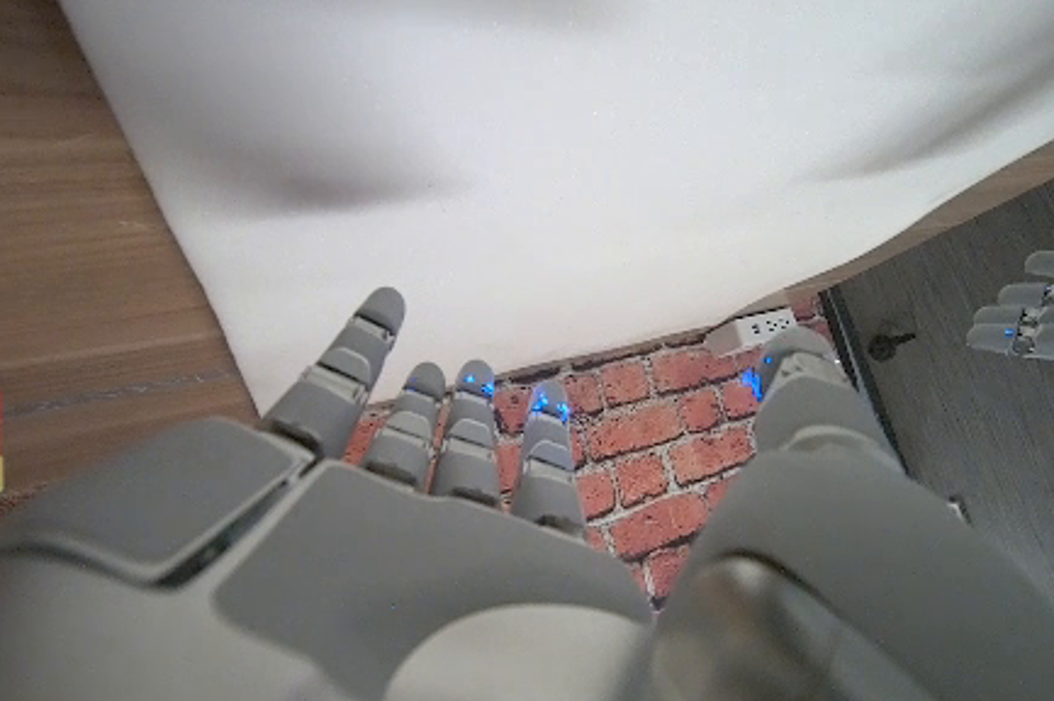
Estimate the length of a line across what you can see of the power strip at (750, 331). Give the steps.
Real size ≈ 15.9 cm
Edges: (707, 346), (794, 317)
Size in pixels = sqrt((794 - 707)^2 + (346 - 317)^2) = 92 px
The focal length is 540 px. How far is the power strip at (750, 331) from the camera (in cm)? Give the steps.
Distance from the camera = focal length * real size / size in pixels = 540 * 15.9 / 92 = 93.3 cm
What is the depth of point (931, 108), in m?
0.318
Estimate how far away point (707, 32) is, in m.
0.198
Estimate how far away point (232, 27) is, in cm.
14.3
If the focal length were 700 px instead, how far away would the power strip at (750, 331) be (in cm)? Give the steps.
Distance from the camera = focal length * real size / size in pixels = 700 * 15.9 / 92 = 121.0 cm
